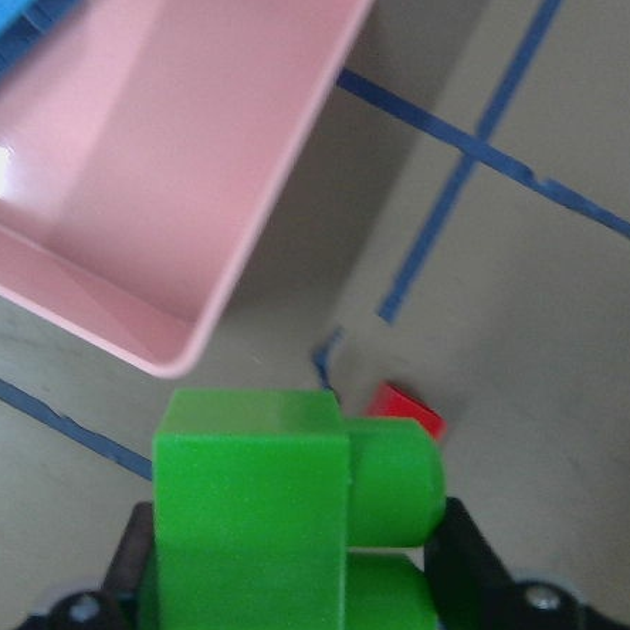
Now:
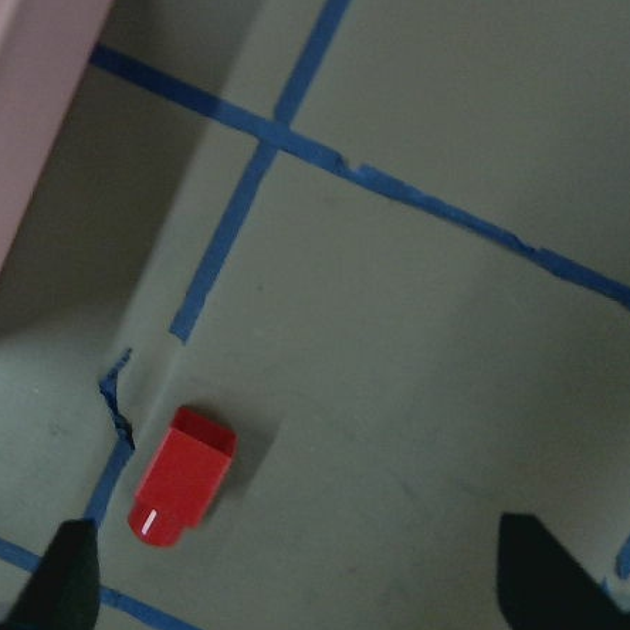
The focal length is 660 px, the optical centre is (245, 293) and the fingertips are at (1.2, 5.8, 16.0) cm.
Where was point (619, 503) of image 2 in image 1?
out of view
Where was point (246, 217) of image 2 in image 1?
[447, 218]
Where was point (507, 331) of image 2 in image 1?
out of view
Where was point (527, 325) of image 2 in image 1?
out of view
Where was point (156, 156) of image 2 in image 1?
[375, 161]
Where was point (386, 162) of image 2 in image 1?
[567, 177]
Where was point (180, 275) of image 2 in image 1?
[389, 266]
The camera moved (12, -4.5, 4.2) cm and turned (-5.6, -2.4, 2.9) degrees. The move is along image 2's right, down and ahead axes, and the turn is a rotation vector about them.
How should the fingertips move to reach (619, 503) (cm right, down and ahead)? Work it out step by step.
In image 1: out of view, so can't triangulate
Depth ≈ 30.7 cm
Right of the camera = (x - centre x) · depth / focal length = (619 - 245) · 30.7 / 660 = 17.4 cm
Down from the camera = (y - centre y) · depth / focal length = (503 - 293) · 30.7 / 660 = 9.8 cm
Offset = (right, down, depth) - fingertips = (17.4, 9.8, 30.7) - (1.2, 5.8, 16.0) = (16.2, 4.0, 14.7) cm
Is that point where the fingertips would close? no
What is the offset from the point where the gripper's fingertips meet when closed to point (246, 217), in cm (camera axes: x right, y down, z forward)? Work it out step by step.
In image 1: (447, 218)
Lens distortion: small
Without the rotation = (447, 218) rotated by (5.6, 2.4, -2.9) degrees = (476, 139)
Parallax in x = 476 - 246 = 230 px
Pixels from centre = 476 - 245 = 231 px
Depth = (focal length · move right - pixels from centre · move ahead) / parallax = (660 · 12 - 231 · 4.2) / 230 = (7920 - 970.2) / 230 = 6949.8 / 230 = 30.2 cm
Right of the camera = (x - centre x) · depth / focal length = (246 - 245) · 30.2 / 660 = 0.0 cm
Down from the camera = (y - centre y) · depth / focal length = (217 - 293) · 30.2 / 660 = -3.5 cm
Offset = (right, down, depth) - fingertips = (0.0, -3.5, 30.2) - (1.2, 5.8, 16.0) = (-1.2, -9.3, 14.2) cm
Is that point where the fingertips would close? no
